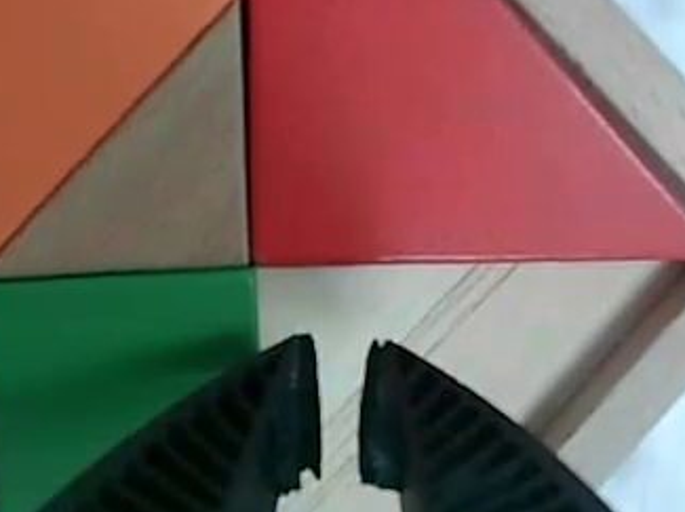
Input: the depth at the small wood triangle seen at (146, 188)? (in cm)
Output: 12.5 cm.
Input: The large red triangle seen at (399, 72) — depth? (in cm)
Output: 12.8 cm.
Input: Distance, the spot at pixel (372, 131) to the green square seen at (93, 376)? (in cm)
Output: 4.9 cm.
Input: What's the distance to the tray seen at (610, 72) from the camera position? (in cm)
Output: 13.3 cm.
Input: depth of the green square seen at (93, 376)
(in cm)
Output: 12.6 cm.
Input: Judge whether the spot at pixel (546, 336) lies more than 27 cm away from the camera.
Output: Nope.
